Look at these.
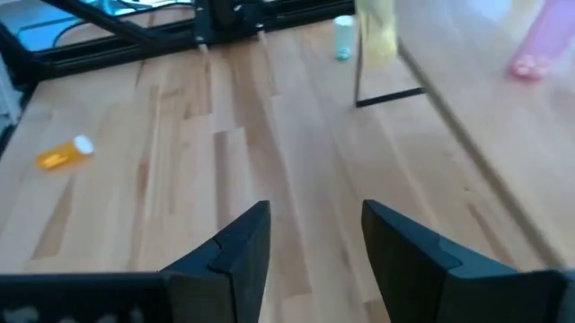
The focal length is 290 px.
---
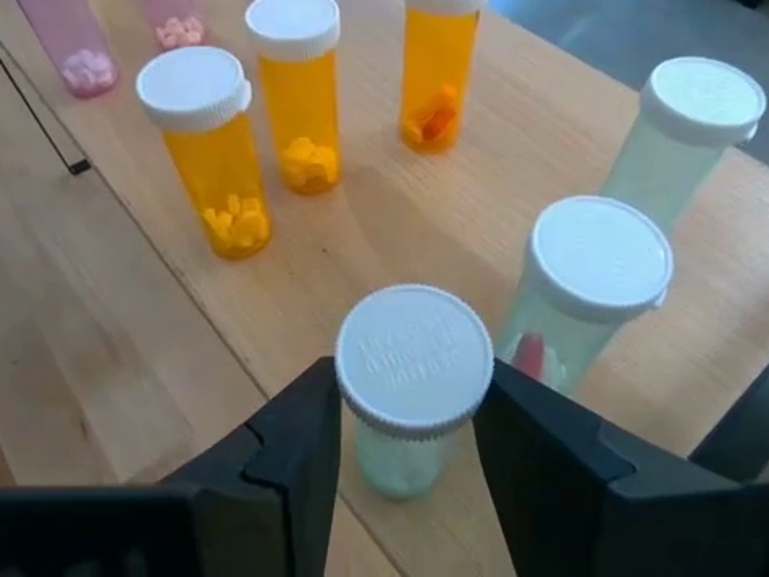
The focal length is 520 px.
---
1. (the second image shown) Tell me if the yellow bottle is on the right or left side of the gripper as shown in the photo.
Left.
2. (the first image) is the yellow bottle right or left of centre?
Left.
